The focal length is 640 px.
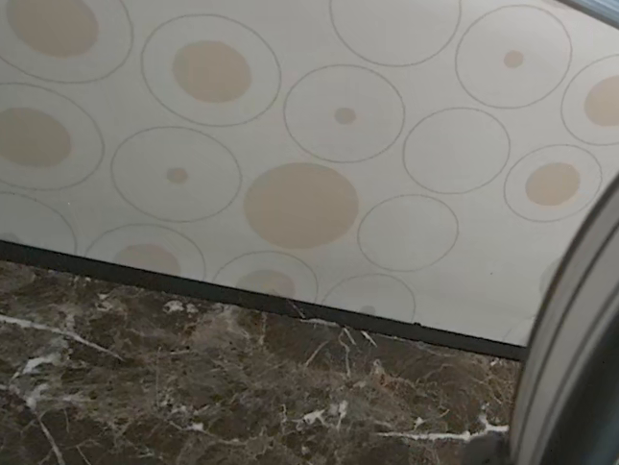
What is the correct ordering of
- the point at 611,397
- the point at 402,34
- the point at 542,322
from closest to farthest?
the point at 611,397
the point at 542,322
the point at 402,34

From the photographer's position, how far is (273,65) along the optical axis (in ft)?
1.835

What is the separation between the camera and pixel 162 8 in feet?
1.741

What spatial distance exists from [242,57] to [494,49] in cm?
20.8

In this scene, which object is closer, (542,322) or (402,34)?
(542,322)

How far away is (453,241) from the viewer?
69.4cm

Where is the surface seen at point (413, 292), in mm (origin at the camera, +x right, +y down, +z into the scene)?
(118, 63, 748)

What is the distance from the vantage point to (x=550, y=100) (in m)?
0.555

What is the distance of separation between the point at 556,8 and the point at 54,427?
48.5cm

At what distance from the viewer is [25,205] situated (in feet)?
2.216

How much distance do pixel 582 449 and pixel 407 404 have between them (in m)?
0.637

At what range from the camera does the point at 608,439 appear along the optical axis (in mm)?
62

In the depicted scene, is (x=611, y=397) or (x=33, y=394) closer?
(x=611, y=397)

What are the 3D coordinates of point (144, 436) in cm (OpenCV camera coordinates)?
(-11.4, 14.1, 60.4)

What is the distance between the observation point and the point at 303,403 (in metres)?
0.652

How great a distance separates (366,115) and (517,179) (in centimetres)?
16.7

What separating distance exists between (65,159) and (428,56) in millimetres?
316

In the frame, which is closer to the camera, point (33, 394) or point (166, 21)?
point (166, 21)

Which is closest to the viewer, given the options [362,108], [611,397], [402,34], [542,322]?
[611,397]

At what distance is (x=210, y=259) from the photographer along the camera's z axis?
2.353ft

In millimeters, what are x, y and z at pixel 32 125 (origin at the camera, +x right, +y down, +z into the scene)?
(-211, -88, 617)

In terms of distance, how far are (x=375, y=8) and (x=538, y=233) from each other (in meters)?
0.311

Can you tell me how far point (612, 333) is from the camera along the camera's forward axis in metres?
0.061
